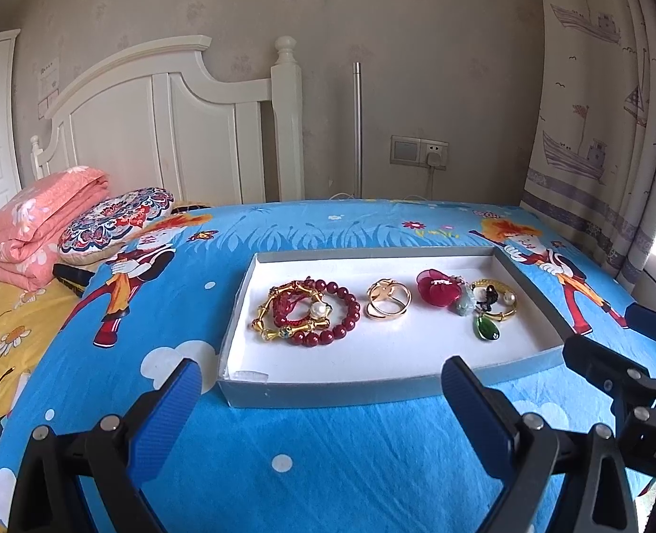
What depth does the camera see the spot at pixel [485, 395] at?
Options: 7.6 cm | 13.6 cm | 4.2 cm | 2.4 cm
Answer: 7.6 cm
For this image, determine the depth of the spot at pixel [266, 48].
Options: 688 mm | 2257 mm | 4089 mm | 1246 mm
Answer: 688 mm
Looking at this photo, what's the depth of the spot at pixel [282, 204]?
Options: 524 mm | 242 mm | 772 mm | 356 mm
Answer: 524 mm
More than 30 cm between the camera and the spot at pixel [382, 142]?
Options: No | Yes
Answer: Yes
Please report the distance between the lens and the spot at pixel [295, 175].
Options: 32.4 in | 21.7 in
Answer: 32.4 in
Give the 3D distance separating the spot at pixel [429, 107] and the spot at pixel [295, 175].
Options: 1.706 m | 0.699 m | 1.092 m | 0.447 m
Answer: 0.447 m
